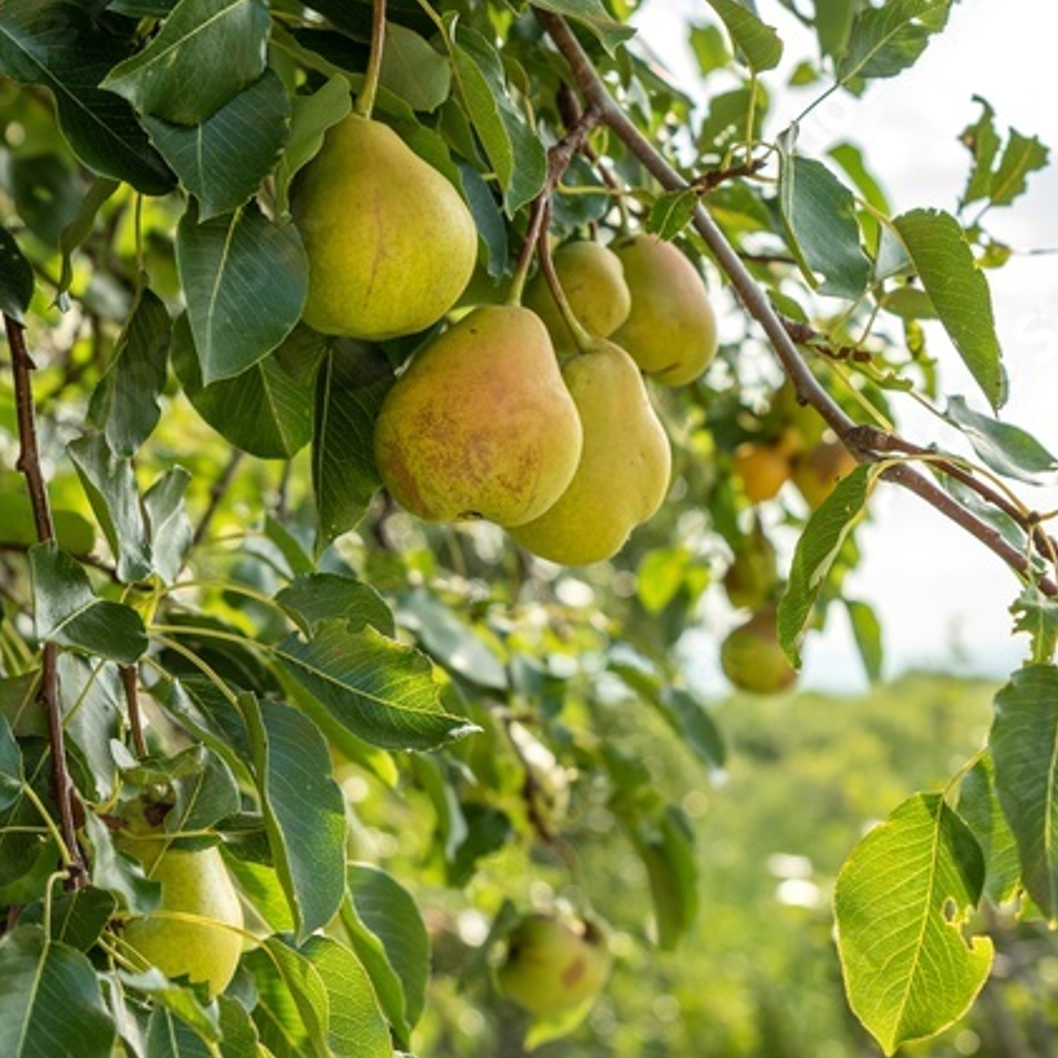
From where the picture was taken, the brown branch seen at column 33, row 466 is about 82.2 centimetres away.
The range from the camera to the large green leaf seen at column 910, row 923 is 80.5 centimetres.
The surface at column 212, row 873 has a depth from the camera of 82.4 centimetres.
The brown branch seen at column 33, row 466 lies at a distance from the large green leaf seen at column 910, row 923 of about 31.3 centimetres.
